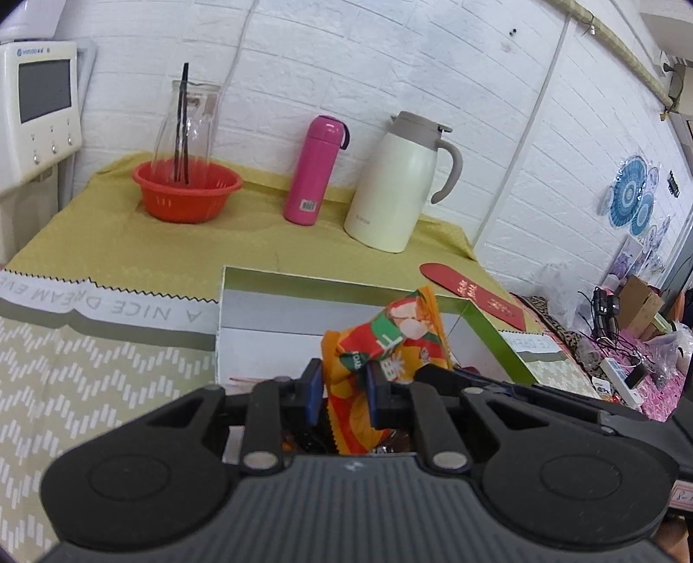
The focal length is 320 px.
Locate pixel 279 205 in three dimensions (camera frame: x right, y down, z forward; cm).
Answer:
(-15.1, -16.1, 60.0)

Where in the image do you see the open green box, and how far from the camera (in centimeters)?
(485, 329), 34.7 centimeters

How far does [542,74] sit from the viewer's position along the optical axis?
0.581 meters

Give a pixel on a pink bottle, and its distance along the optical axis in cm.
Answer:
(314, 171), 53.7 cm

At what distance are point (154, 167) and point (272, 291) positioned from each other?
32.7 centimetres

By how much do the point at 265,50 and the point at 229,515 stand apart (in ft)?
2.071

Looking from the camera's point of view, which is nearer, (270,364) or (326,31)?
(270,364)

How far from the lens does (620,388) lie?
2.076 ft

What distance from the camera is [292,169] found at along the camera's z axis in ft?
1.952

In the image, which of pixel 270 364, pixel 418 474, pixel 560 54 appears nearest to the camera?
pixel 418 474

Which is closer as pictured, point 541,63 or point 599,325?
point 541,63

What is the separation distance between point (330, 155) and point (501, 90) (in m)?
0.449

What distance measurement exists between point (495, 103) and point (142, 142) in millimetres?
759

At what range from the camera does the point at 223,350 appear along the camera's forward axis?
0.269m

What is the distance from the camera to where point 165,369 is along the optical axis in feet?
0.745

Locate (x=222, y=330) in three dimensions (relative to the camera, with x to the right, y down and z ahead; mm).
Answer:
(-128, 41, 286)

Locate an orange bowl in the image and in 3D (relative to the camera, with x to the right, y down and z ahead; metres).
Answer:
[186, 191], at (-0.234, -0.133, 0.385)

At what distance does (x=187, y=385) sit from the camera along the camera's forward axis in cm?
22.5

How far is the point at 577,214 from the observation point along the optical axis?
0.879 meters

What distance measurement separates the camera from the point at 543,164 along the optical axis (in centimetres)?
73.6

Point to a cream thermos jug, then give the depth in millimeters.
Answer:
[399,182], 552 millimeters
